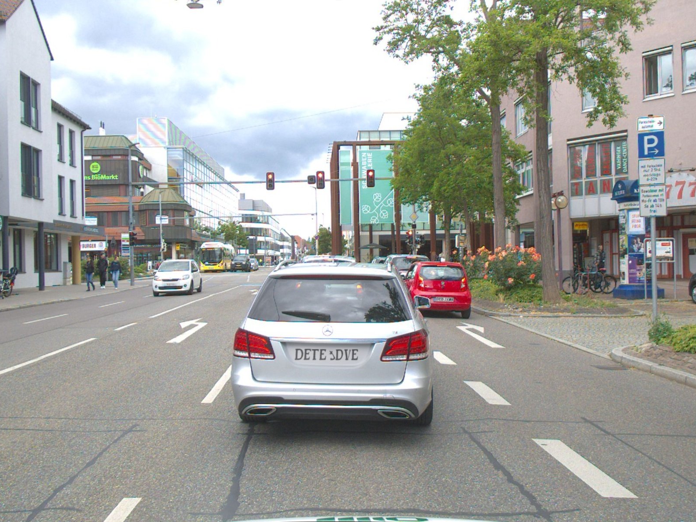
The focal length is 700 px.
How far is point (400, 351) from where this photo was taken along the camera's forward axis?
5694mm

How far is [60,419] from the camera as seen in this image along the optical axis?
21.9 feet

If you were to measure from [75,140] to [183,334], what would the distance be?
1474 inches

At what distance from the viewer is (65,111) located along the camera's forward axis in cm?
4744

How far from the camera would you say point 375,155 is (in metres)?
73.3

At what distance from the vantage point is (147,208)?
261ft

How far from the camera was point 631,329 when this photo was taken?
15584 mm

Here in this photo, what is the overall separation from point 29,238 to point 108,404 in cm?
3540

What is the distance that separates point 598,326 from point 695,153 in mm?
20610

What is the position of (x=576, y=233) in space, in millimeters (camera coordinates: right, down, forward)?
(14218, -1650, 43911)

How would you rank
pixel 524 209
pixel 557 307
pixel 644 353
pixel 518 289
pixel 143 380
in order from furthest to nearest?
pixel 524 209, pixel 518 289, pixel 557 307, pixel 644 353, pixel 143 380

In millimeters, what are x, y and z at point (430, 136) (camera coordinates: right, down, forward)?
(3659, -5282, 31233)

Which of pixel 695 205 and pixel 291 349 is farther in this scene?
pixel 695 205

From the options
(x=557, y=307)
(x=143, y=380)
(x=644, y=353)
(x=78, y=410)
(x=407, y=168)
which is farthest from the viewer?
(x=407, y=168)

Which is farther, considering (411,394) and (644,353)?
(644,353)

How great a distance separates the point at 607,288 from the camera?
3099 centimetres

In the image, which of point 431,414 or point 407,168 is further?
point 407,168

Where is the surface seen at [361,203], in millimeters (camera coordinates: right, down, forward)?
(1418, -5716, 73213)

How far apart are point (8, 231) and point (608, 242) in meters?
30.8

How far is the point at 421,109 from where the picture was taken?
123ft

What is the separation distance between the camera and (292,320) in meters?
5.86

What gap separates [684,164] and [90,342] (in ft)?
98.0

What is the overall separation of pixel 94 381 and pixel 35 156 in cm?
2897
